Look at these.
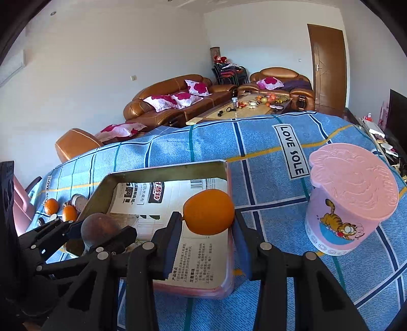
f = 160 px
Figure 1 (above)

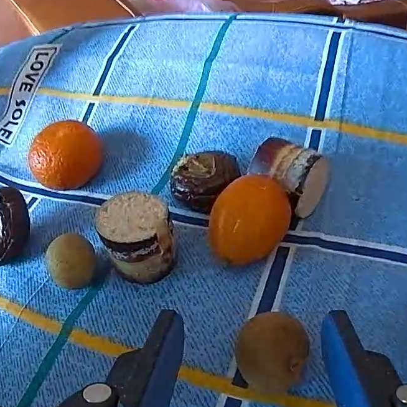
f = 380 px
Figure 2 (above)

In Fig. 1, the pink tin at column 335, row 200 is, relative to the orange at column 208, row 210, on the right.
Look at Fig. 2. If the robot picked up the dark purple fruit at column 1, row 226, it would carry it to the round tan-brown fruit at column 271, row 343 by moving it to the right in the frame.
